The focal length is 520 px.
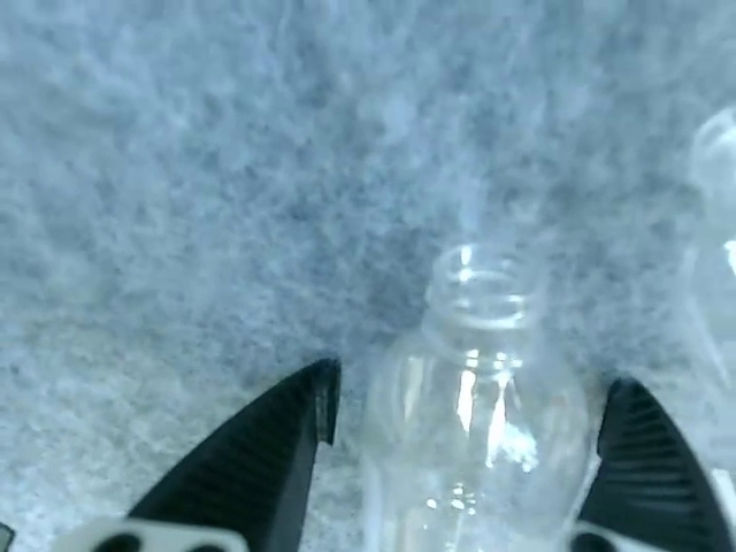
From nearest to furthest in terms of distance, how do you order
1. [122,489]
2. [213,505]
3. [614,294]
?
[213,505]
[614,294]
[122,489]

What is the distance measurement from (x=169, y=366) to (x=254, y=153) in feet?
0.183

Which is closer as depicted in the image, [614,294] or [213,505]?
[213,505]

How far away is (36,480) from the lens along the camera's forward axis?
141 mm

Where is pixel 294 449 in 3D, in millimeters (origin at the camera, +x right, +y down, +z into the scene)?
(-16, 32, 97)

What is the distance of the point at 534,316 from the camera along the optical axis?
0.356 ft

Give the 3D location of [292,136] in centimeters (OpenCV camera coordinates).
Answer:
(-1.6, -2.5, 9.3)

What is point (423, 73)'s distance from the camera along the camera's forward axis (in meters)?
0.087

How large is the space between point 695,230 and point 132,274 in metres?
0.111

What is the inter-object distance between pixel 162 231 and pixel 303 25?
0.048 metres

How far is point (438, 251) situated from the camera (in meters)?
0.102

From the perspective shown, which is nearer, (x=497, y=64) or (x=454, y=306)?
(x=497, y=64)

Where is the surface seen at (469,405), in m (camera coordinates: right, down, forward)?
(0.020, 0.030, 0.121)

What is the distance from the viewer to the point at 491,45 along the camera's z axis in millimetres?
84

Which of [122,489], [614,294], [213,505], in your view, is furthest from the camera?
[122,489]

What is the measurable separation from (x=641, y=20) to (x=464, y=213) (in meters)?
0.041

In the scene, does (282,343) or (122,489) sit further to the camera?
(122,489)

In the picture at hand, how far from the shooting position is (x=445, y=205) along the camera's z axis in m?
0.098

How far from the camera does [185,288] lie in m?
0.109

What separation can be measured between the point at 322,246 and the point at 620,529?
0.070 metres

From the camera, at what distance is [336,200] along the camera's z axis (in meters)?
0.098

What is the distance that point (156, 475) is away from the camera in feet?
0.455
